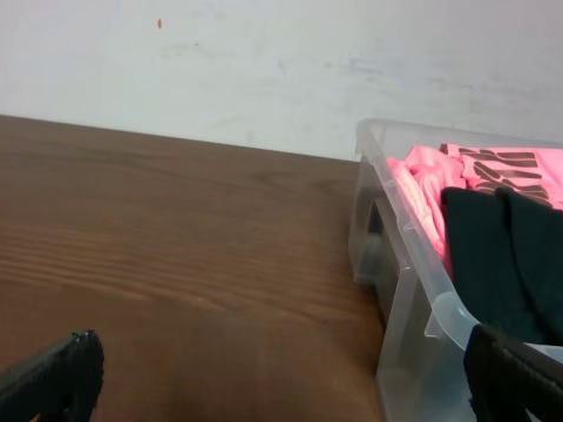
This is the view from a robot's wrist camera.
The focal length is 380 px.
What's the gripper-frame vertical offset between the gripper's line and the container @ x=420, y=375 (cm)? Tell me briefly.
About 11.0cm down.
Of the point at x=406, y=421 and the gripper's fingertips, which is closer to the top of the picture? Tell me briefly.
The gripper's fingertips are nearer the top of the picture than the point at x=406, y=421.
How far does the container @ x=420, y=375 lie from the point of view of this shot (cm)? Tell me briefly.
The depth is 21.9cm.
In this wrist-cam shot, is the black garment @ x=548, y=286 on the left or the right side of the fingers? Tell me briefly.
For the black garment @ x=548, y=286, it's right.
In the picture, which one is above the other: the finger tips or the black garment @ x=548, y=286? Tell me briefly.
In the picture, the black garment @ x=548, y=286 is above the finger tips.
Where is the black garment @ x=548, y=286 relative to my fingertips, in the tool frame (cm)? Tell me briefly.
Move 15.5cm to the right, 5.9cm down and 10.2cm forward.
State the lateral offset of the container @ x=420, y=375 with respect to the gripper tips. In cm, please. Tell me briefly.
8.5cm to the right.
